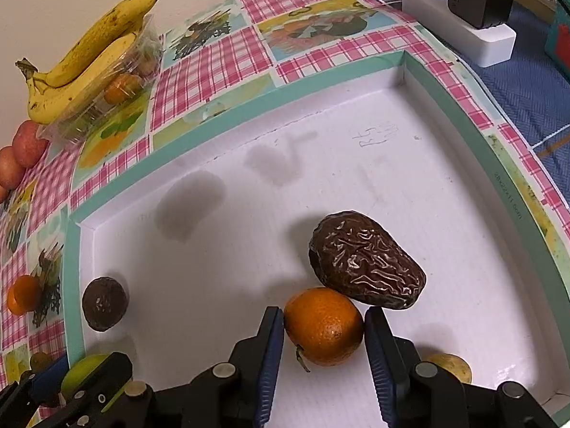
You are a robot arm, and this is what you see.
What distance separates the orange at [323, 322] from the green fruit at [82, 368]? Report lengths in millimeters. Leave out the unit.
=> 159
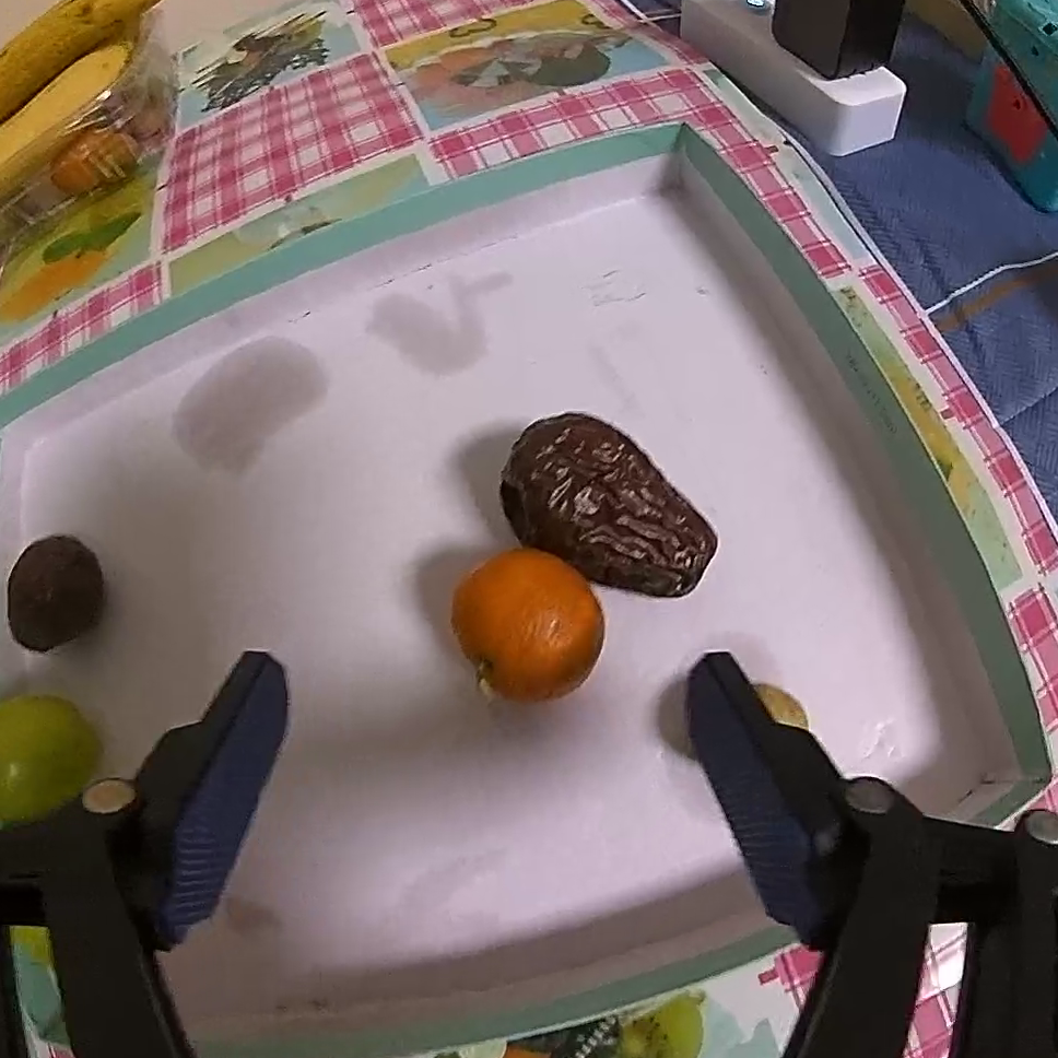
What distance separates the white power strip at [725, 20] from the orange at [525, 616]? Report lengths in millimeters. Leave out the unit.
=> 276
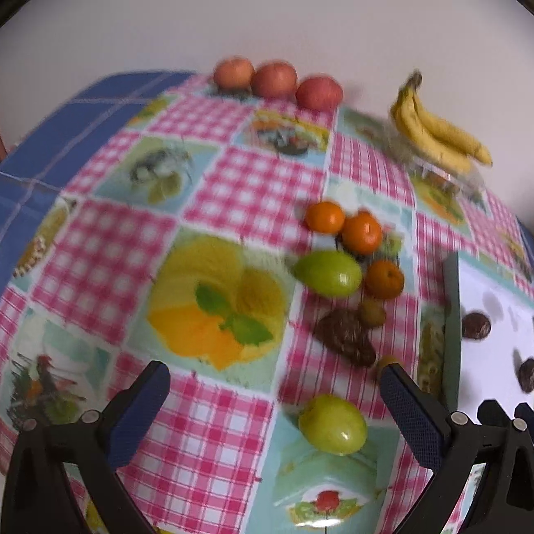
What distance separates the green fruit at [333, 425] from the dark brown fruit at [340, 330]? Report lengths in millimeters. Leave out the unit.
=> 64
